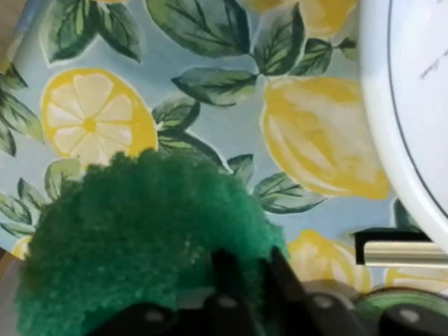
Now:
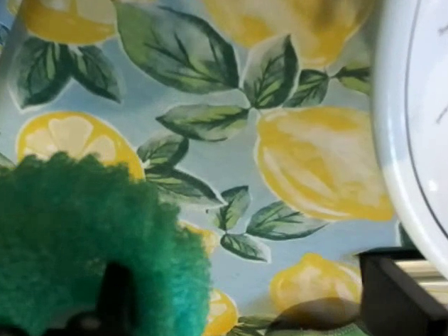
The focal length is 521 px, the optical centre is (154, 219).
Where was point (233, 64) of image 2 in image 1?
[246, 30]
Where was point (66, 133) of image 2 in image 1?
[88, 89]
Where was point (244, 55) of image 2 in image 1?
[256, 21]
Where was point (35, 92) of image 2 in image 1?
[64, 47]
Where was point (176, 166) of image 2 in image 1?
[187, 130]
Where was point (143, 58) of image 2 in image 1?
[164, 19]
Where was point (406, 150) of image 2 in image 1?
[389, 95]
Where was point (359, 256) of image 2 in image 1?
[355, 235]
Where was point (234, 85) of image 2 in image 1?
[245, 50]
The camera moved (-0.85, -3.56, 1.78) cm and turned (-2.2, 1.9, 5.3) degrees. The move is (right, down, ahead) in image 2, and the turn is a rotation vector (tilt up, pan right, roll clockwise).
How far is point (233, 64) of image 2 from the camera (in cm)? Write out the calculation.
In image 1: (246, 30)
Lens distortion: small
Corrected for the turn = (246, 30) rotated by (2.2, -1.9, -5.3) degrees = (211, 1)
Parallax in y = 1 − 64 = -63 px
Pixels from centre = 1 − 219 = -218 px
Depth = (focal length × move down − pixels from centre × move ahead) ÷ parallax = (521 × (-3.56) − (-218) × 1.78) ÷ (-63) = (-1854.76 − (-388.04)) ÷ (-63) = -1466.72 ÷ (-63) = 23.3 cm
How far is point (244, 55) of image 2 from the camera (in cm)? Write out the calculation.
In image 1: (256, 21)
Lens distortion: small
Corrected for the turn = (256, 21) rotated by (2.2, -1.9, -5.3) degrees = (220, -9)
Parallax in y = -9 − 55 = -64 px
Pixels from centre = -9 − 219 = -228 px
Depth = (focal length × move down − pixels from centre × move ahead) ÷ parallax = (521 × (-3.56) − (-228) × 1.78) ÷ (-64) = (-1854.76 − (-405.84)) ÷ (-64) = -1448.92 ÷ (-64) = 22.6 cm
